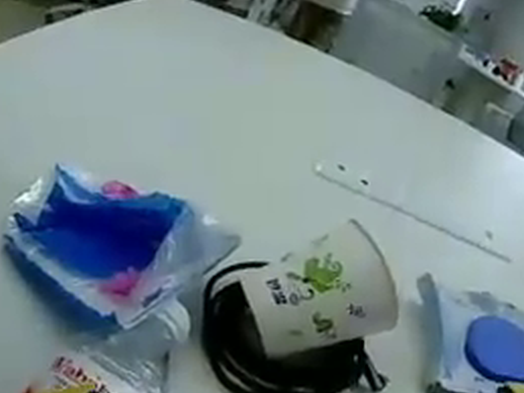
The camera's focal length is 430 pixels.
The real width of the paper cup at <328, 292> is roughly 7.9 centimeters.
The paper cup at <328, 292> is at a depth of 23.1 centimeters.
